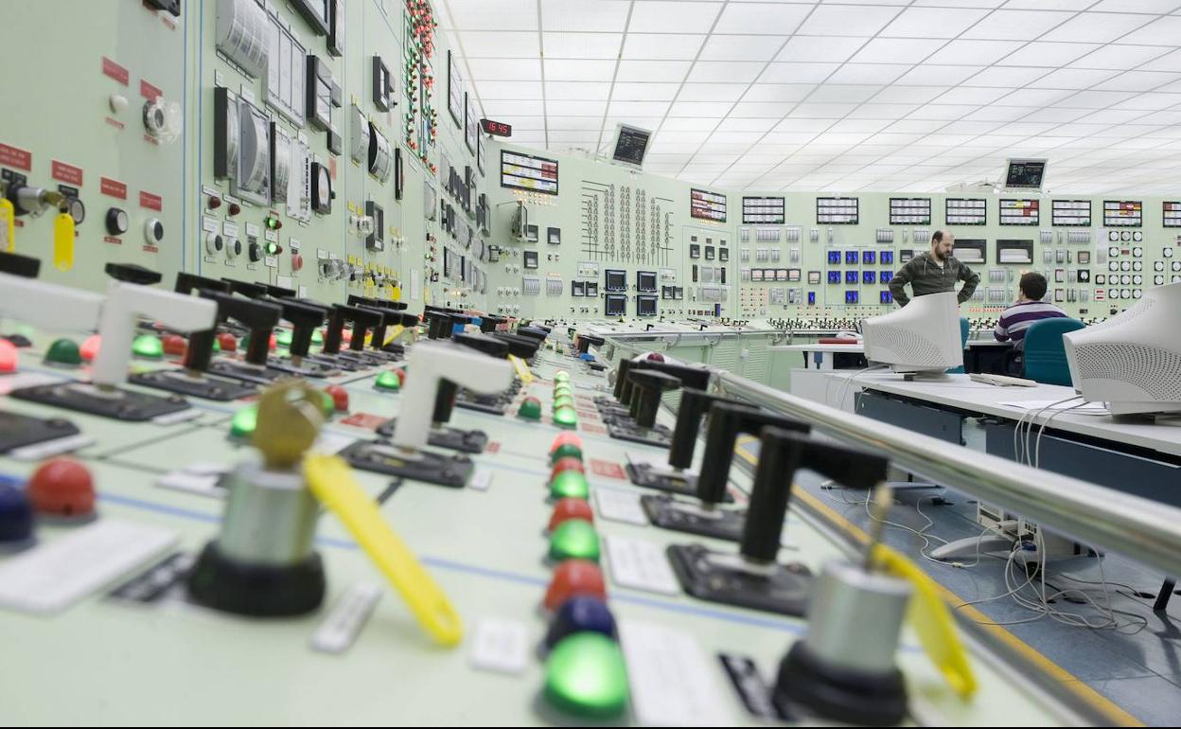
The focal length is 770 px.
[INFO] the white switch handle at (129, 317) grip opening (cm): 6.4
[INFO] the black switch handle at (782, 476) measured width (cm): 6.0
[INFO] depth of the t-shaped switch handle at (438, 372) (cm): 38.7
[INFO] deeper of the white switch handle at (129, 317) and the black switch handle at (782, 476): white switch handle
